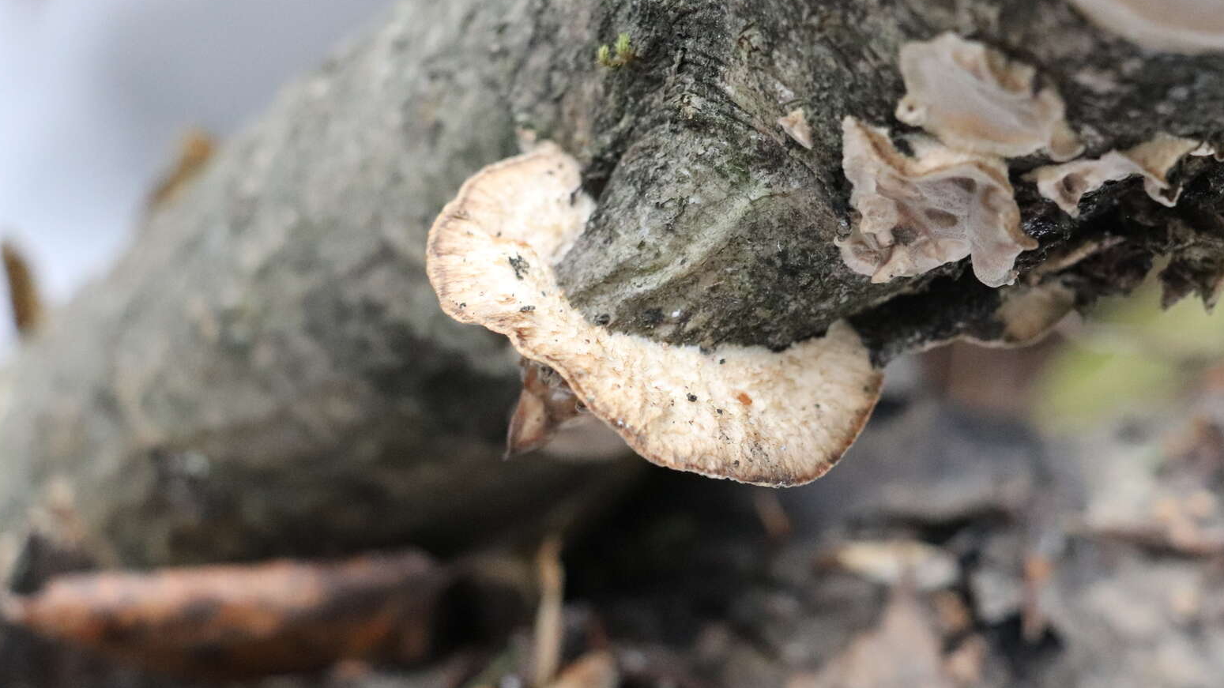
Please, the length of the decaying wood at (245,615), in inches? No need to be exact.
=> 2
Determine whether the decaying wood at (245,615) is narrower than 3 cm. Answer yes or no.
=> Yes.
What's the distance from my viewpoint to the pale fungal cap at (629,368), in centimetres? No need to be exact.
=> 11
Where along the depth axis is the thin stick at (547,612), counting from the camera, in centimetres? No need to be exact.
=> 18
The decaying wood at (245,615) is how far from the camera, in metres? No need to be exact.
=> 0.18
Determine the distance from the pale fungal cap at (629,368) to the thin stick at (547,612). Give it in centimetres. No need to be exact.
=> 8
